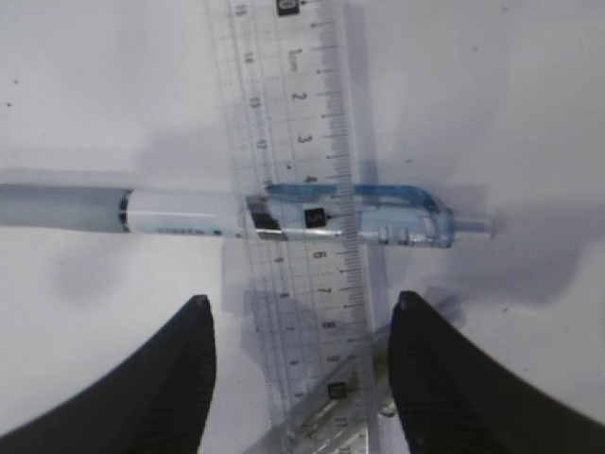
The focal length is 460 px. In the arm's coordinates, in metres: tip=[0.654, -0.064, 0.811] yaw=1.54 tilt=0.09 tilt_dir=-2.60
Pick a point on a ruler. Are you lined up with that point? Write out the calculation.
Ruler: pixel (280, 49)
Where the gripper would land: (300, 286)
Offset right in the picture ≈ -0.006 m
Offset up in the picture ≈ 0.063 m
Picture right, in the arm's axes = (cos(yaw), sin(yaw)) = (cos(1.54), sin(1.54)) = (0.031, 1.000)
Picture up, in the arm's axes = (-sin(yaw), cos(yaw)) = (-1.000, 0.031)
Move = offset right × picture right + offset up × picture up = -0.006 × (0.031, 1.000) + 0.063 × (-1.000, 0.031) = (-0.063, -0.004) m
New position = tip + move = (0.654, -0.064) + (-0.063, -0.004) = (0.591, -0.068) m
Length of the move = √((-0.063)² + (-0.004)²) = 0.063 m
Lined up (within 0.02 m)? 0.063 ≥ 0.02, so no
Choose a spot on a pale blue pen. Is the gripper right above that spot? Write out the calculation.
Pale blue pen: pixel (400, 215)
Where the gripper would land: (300, 286)
Offset right in the picture ≈ 0.025 m
Offset up in the picture ≈ 0.023 m
Picture right, in the arm's axes = (cos(yaw), sin(yaw)) = (cos(1.54), sin(1.54)) = (0.031, 1.000)
Picture up, in the arm's axes = (-sin(yaw), cos(yaw)) = (-1.000, 0.031)
Move = offset right × picture right + offset up × picture up = 0.025 × (0.031, 1.000) + 0.023 × (-1.000, 0.031) = (-0.022, 0.026) m
New position = tip + move = (0.654, -0.064) + (-0.022, 0.026) = (0.632, -0.038) m
Length of the move = √((-0.022)² + 0.026²) = 0.034 m
Lined up (within 0.02 m)? 0.034 ≥ 0.02, so no
